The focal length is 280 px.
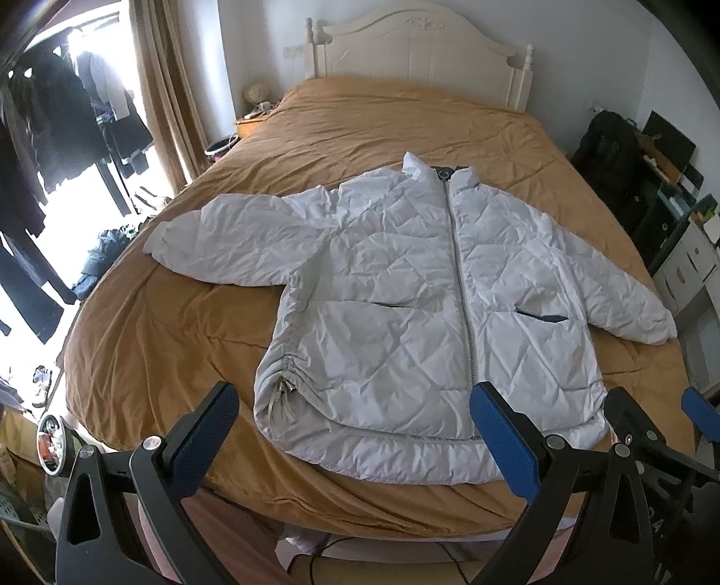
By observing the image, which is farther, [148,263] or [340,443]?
[148,263]

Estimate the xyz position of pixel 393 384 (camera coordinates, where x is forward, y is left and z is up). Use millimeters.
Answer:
(375, -50, -118)

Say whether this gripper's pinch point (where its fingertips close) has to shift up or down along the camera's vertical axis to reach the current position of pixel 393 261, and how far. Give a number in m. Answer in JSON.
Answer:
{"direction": "up", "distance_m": 0.111}

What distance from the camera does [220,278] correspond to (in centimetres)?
55.8

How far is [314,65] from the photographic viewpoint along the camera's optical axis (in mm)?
1516

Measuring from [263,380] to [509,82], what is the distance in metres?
2.219

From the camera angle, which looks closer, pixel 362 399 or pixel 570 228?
pixel 362 399

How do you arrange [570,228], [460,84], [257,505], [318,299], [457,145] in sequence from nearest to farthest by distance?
[257,505]
[318,299]
[570,228]
[457,145]
[460,84]

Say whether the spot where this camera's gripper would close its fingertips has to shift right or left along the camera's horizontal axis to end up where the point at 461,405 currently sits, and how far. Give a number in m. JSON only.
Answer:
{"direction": "right", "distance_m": 0.143}

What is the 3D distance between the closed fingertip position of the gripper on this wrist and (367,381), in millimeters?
260

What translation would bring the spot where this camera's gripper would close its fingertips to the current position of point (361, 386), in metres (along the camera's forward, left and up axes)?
(0.242, -0.006, -0.084)

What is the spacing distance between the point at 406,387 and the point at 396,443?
80 millimetres

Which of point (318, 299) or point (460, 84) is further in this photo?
point (460, 84)

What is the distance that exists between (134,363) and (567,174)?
1.700 metres

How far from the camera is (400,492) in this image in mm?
313

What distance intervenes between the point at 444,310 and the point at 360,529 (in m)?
0.390

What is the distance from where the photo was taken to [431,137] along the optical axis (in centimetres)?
103.6

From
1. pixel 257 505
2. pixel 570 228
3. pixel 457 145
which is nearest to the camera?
pixel 257 505

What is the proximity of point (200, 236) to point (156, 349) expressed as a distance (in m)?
0.322

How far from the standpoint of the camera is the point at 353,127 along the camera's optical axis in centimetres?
110.0

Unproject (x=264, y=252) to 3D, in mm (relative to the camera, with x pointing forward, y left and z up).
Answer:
(596, 206, 104)

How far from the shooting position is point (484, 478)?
0.959 feet

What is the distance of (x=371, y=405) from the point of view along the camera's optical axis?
353mm

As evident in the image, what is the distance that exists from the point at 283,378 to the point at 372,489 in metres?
0.201

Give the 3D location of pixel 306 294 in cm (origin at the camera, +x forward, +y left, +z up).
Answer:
(49.2, 9.0, 0.9)

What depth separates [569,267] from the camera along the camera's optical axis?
1.532 feet

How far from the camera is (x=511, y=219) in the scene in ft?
2.108
